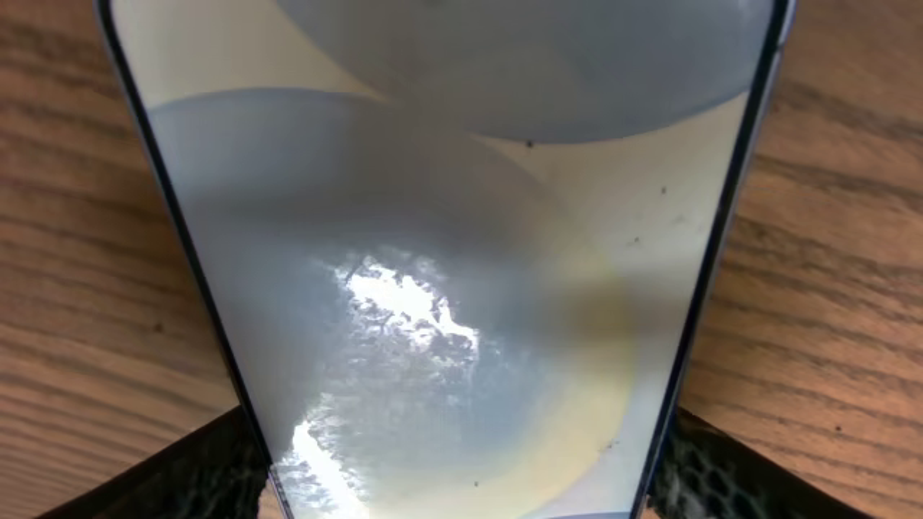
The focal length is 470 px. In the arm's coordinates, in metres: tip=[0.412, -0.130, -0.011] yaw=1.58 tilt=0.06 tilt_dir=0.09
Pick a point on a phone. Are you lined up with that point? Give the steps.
Phone: pixel (450, 166)
Going straight down, the gripper lands at: (458, 425)
Gap right in the picture ≈ -0.001 m
Gap up in the picture ≈ 0.055 m
Picture right, in the arm's axes = (cos(yaw), sin(yaw)) = (cos(1.58), sin(1.58)) = (-0.009, 1.000)
Picture up, in the arm's axes = (-sin(yaw), cos(yaw)) = (-1.000, -0.009)
Move = gap right × picture right + gap up × picture up = -0.001 × (-0.009, 1.000) + 0.055 × (-1.000, -0.009) = (-0.055, -0.001) m
Goal = tip + move = (0.412, -0.130) + (-0.055, -0.001) = (0.357, -0.131) m
Length of the move = √((-0.055)² + (-0.001)²) = 0.055 m
Lined up (within 0.02 m)? 0.055 ≥ 0.02, so no
